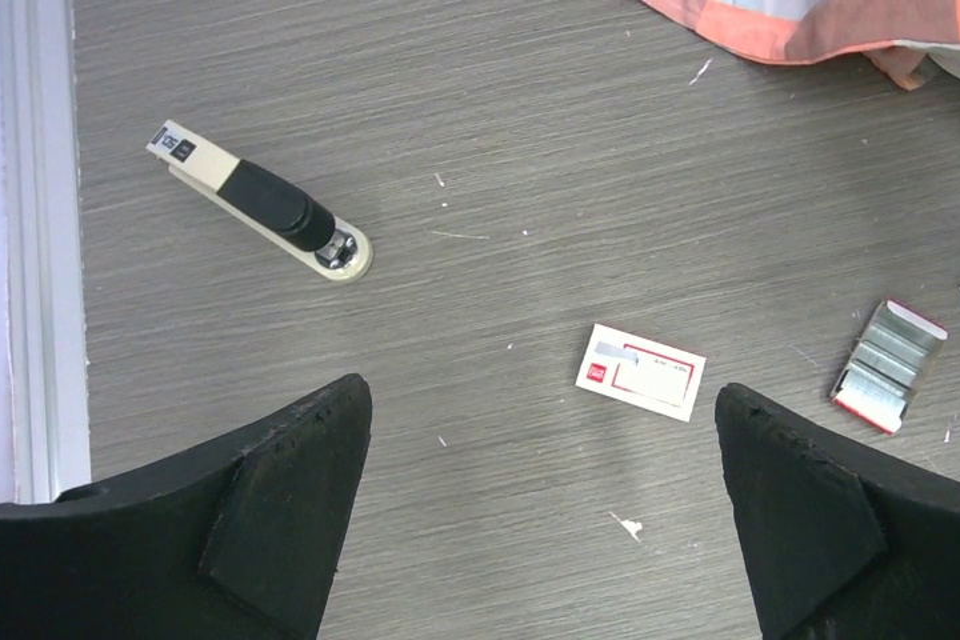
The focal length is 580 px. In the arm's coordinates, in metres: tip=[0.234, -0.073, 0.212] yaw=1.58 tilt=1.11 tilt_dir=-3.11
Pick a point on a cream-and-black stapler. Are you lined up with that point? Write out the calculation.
Cream-and-black stapler: at (252, 194)
Where the gripper would land, going straight down: (557, 431)
Offset right in the picture ~ -0.164 m
Offset up in the picture ~ 0.123 m
Picture right, in the arm's axes = (cos(yaw), sin(yaw)) = (cos(1.58), sin(1.58)) = (-0.009, 1.000)
Picture up, in the arm's axes = (-sin(yaw), cos(yaw)) = (-1.000, -0.009)
Move = offset right * picture right + offset up * picture up = -0.164 * (-0.009, 1.000) + 0.123 * (-1.000, -0.009) = (-0.122, -0.165) m
Target = tip + move = (0.234, -0.073) + (-0.122, -0.165) = (0.112, -0.238) m
Length of the move = sqrt((-0.122)**2 + (-0.165)**2) = 0.205 m
Lined up (within 0.02 m)? 0.205 >= 0.02, so no
